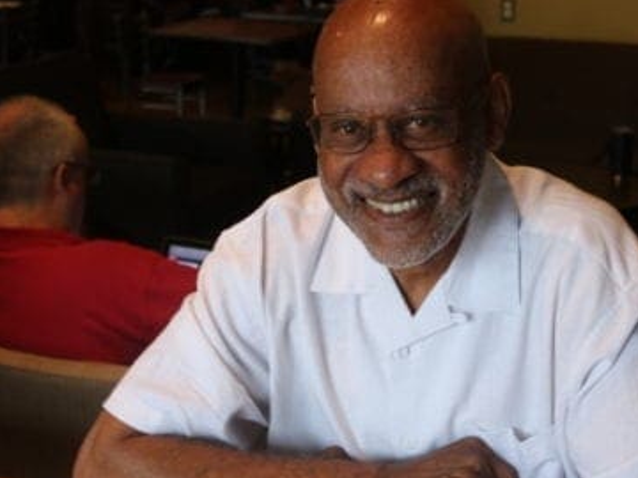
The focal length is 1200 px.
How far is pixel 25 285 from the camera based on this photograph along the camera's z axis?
1989 mm

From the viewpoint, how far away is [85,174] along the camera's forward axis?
2355 millimetres

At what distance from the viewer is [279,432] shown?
1.38 meters

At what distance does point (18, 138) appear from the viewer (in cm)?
225

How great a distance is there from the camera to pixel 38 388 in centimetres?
182

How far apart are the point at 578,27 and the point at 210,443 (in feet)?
14.8

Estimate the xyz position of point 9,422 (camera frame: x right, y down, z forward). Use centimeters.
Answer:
(-47, 28, 187)

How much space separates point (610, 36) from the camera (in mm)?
5421

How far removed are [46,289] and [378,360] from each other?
33.0 inches

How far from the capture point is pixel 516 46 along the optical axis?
18.0 feet

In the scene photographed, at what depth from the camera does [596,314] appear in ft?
3.93

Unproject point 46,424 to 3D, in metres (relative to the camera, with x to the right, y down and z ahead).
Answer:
(-0.41, 0.28, 1.84)

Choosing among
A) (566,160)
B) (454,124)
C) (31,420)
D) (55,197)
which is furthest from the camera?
(566,160)

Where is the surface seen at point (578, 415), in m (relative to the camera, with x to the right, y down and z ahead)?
(0.26, 0.18, 1.19)

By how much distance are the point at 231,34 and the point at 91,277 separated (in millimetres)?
5689

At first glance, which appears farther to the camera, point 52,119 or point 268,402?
point 52,119

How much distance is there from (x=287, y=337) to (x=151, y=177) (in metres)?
2.92

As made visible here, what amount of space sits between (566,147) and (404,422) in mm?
4082

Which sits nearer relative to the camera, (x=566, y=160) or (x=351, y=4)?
(x=351, y=4)

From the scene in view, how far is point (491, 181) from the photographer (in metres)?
1.31

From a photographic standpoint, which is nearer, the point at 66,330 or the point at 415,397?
the point at 415,397

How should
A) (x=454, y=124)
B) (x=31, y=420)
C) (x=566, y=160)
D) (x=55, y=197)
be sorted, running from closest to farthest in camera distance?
1. (x=454, y=124)
2. (x=31, y=420)
3. (x=55, y=197)
4. (x=566, y=160)

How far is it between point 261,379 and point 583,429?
1.26 ft
